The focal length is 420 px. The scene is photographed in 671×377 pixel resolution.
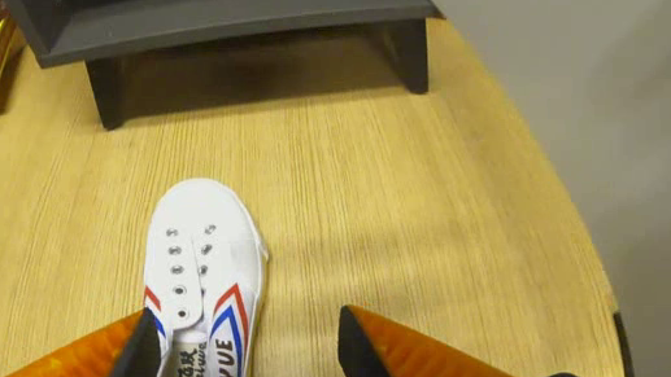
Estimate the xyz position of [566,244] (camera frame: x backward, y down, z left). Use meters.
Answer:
(-0.317, 0.057, -0.196)

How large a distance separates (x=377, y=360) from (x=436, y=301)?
18.8cm

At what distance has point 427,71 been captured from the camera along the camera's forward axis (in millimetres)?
394

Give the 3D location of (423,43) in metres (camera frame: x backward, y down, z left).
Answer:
(-0.370, -0.151, -0.087)

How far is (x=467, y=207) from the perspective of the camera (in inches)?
13.29

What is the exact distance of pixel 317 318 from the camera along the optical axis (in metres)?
0.28

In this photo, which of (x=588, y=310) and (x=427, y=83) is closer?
(x=588, y=310)

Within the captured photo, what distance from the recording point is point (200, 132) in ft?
1.24

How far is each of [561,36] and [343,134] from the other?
0.24m

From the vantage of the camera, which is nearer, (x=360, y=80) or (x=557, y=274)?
(x=557, y=274)

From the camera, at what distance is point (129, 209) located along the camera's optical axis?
1.067 ft

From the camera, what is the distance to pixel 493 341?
27.2 centimetres

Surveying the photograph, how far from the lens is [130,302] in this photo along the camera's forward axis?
278 millimetres

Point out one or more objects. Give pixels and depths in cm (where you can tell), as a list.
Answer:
- white canvas shoe (201, 311)
- wooden table (447, 233): 32.4 cm

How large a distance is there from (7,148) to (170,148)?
0.20 metres

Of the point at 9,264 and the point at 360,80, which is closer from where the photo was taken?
the point at 9,264

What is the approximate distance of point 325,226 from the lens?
1.070 feet

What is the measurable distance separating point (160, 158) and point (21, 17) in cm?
18.8
